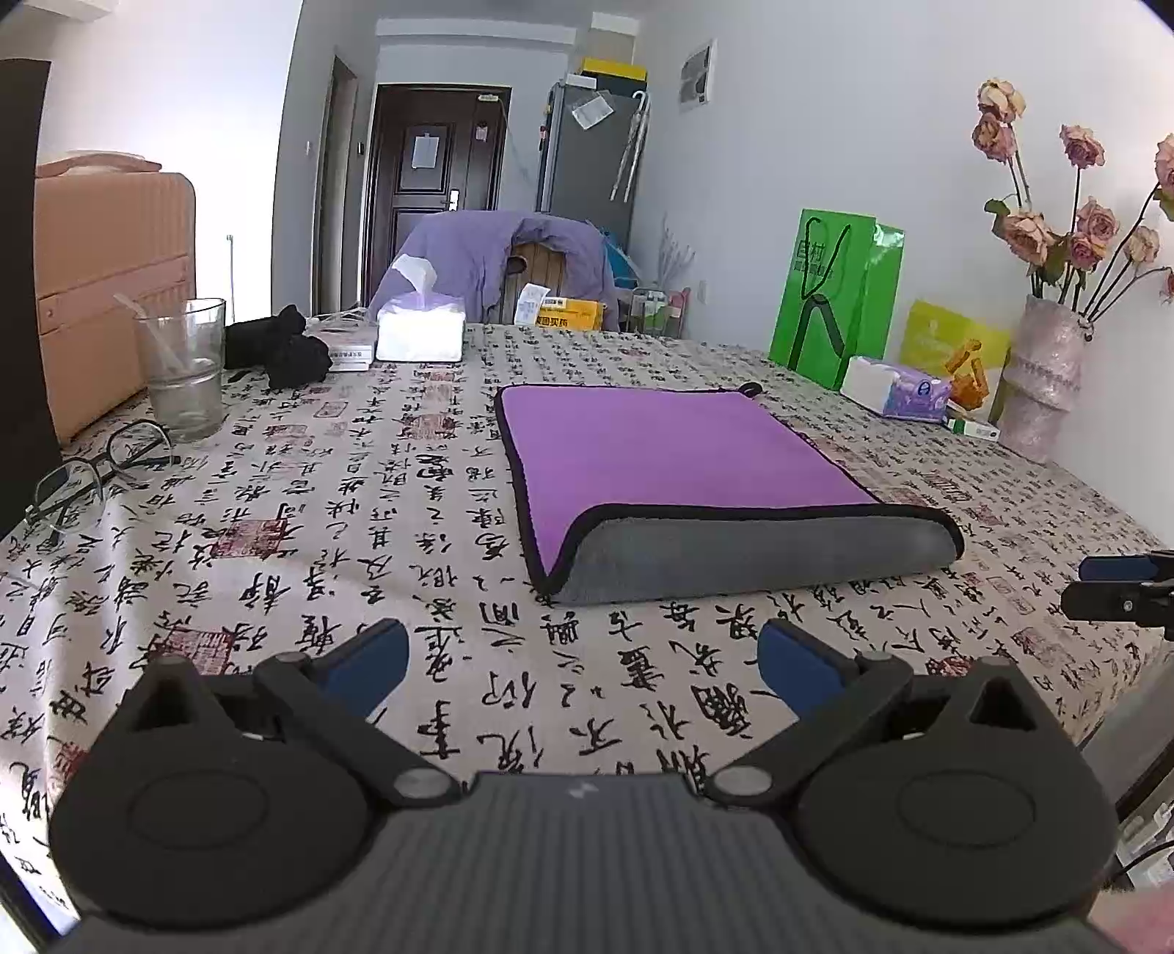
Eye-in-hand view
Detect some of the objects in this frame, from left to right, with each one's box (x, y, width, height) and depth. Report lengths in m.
1. clear drinking glass: [135, 299, 90, 144]; 0.337 m
2. black cloth: [225, 305, 107, 84]; 0.499 m
3. white tissue pack: [376, 255, 90, 108]; 0.590 m
4. purple mat: [502, 386, 373, 188]; 0.426 m
5. gray refrigerator: [536, 83, 102, 167]; 2.899 m
6. yellow bag: [536, 296, 68, 35]; 1.027 m
7. green paper bag: [769, 210, 135, 180]; 0.716 m
8. purple tissue pack: [840, 356, 112, 67]; 0.644 m
9. yellow bag: [900, 300, 111, 120]; 0.791 m

